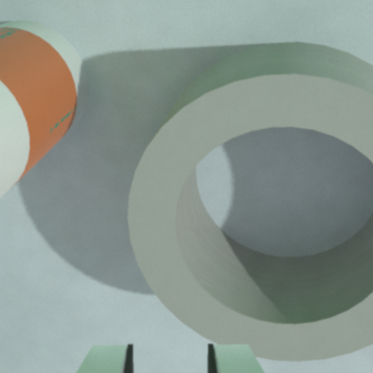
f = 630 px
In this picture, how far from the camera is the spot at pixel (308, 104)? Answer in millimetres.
I'd say 196 mm.

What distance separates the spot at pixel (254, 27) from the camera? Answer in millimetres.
The camera is 237 mm from the spot at pixel (254, 27).

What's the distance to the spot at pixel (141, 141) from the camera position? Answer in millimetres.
263 mm or so.

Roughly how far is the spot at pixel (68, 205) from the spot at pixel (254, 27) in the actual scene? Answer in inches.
It comes to 4.5 in.

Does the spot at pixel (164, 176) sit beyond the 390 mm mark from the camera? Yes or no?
No

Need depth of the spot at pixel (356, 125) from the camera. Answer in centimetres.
Looks like 19.6 cm.

